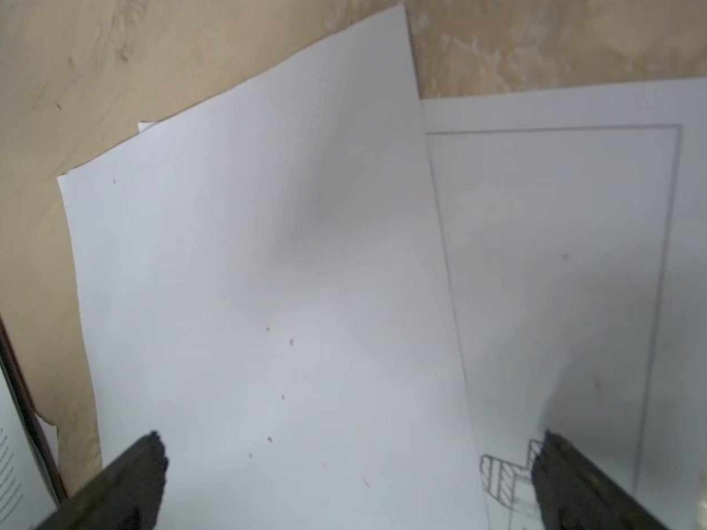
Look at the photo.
Which way, left or right, is the correct direction to pan the camera to centre the line drawing? right
As seen from the camera, a string stretched from the gripper to the line drawing would run in which direction, right or left? right
